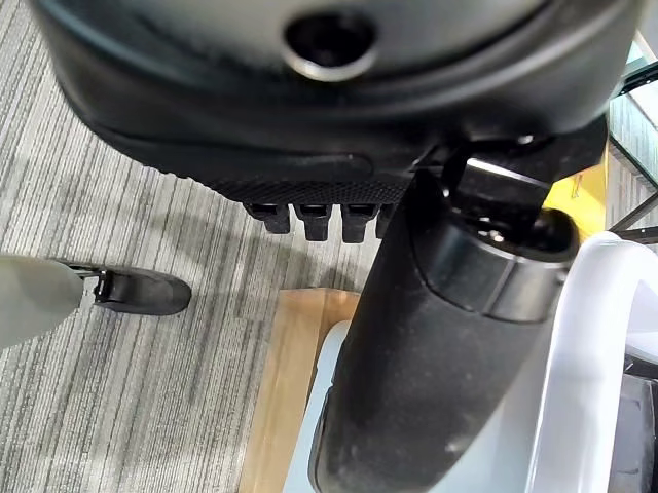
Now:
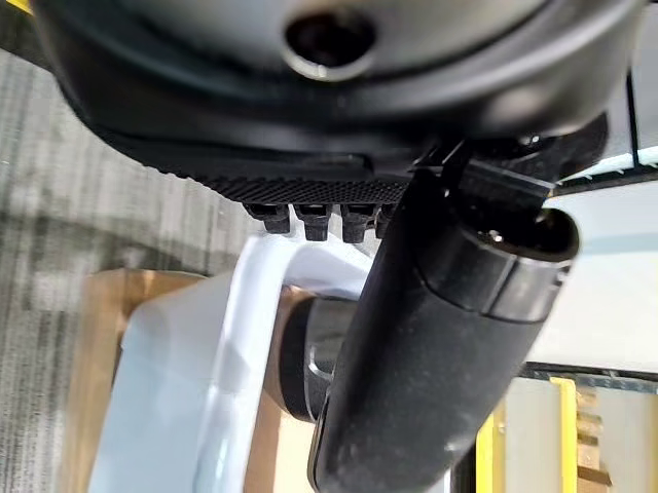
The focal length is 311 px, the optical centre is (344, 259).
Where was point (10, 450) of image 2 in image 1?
[209, 443]
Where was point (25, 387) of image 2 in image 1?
[227, 387]
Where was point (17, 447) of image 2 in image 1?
[215, 441]
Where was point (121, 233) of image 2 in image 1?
[310, 254]
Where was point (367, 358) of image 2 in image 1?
on the gripper
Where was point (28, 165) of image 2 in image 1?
hidden
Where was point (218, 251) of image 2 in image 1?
hidden
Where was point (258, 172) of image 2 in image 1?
on the gripper
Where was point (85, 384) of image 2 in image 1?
[271, 392]
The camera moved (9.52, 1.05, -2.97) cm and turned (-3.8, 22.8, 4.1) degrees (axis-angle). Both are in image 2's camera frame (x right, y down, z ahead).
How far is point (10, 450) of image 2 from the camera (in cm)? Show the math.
Match in image 1: (209, 443)
Lens distortion: too large to triangulate
Estimated depth ≈ 40.2 cm
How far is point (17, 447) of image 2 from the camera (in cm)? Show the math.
Match in image 1: (215, 441)
Lens distortion: too large to triangulate
Estimated depth ≈ 40.8 cm
